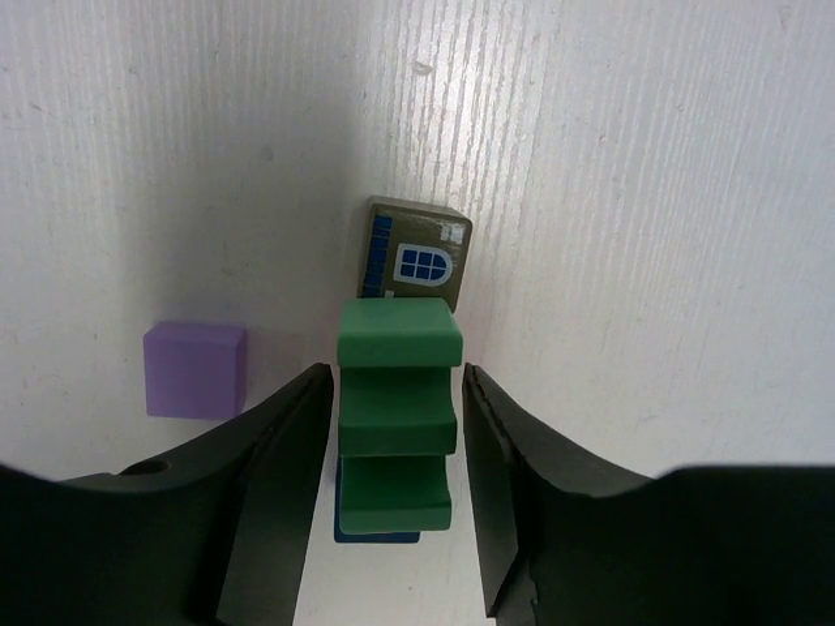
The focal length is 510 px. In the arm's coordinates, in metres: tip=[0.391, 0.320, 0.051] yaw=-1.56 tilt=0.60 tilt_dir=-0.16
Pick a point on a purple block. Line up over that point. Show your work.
Purple block: at (196, 361)
Where the gripper would land: (396, 377)
Offset right in the picture ≈ -0.063 m
Offset up in the picture ≈ -0.002 m
Picture right, in the arm's axes = (cos(yaw), sin(yaw)) = (cos(-1.56), sin(-1.56)) = (0.011, -1.000)
Picture up, in the arm's axes = (-sin(yaw), cos(yaw)) = (1.000, 0.011)
Move = offset right × picture right + offset up × picture up = -0.063 × (0.011, -1.000) + (-0.002) × (1.000, 0.011) = (-0.003, 0.063) m
Goal = tip + move = (0.391, 0.320) + (-0.003, 0.063) = (0.388, 0.383) m
Length of the move = √((-0.003)² + 0.063²) = 0.063 m
Lined up already (within 0.02 m)? 0.063 ≥ 0.02, so no
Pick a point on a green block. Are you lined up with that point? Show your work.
Green block: at (384, 331)
Where the gripper would land: (396, 377)
Offset right in the picture ≈ -0.004 m
Offset up in the picture ≈ 0.021 m
Picture right, in the arm's axes = (cos(yaw), sin(yaw)) = (cos(-1.56), sin(-1.56)) = (0.011, -1.000)
Picture up, in the arm's axes = (-sin(yaw), cos(yaw)) = (1.000, 0.011)
Move = offset right × picture right + offset up × picture up = -0.004 × (0.011, -1.000) + 0.021 × (1.000, 0.011) = (0.021, 0.004) m
Goal = tip + move = (0.391, 0.320) + (0.021, 0.004) = (0.412, 0.324) m
Length of the move = √(0.021² + 0.004²) = 0.021 m
Lined up (within 0.02 m)? 0.021 ≥ 0.02, so no
